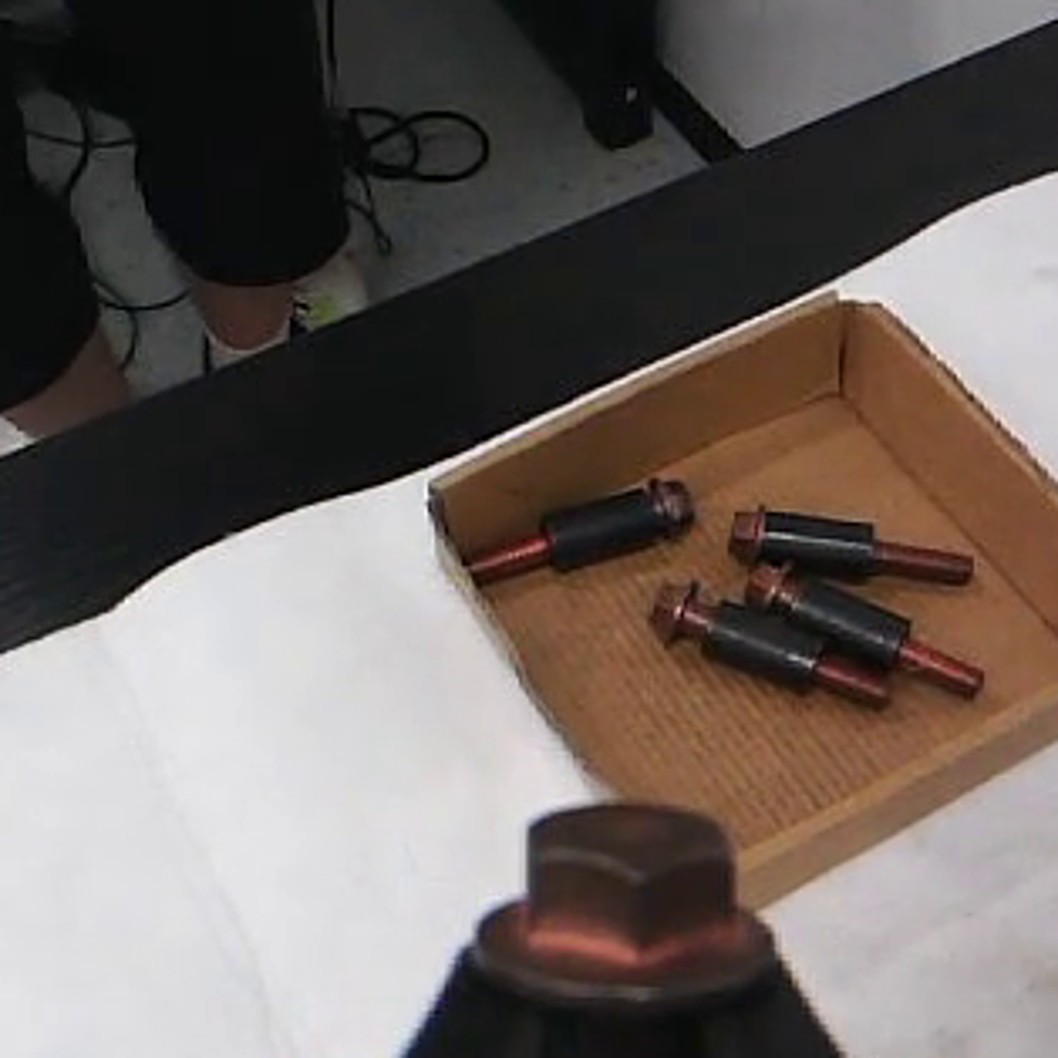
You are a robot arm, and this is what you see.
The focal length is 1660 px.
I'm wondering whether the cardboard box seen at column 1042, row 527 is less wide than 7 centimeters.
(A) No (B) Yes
A
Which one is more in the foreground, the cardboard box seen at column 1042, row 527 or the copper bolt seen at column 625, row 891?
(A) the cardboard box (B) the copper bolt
B
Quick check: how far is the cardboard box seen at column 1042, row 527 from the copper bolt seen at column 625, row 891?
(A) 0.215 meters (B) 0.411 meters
B
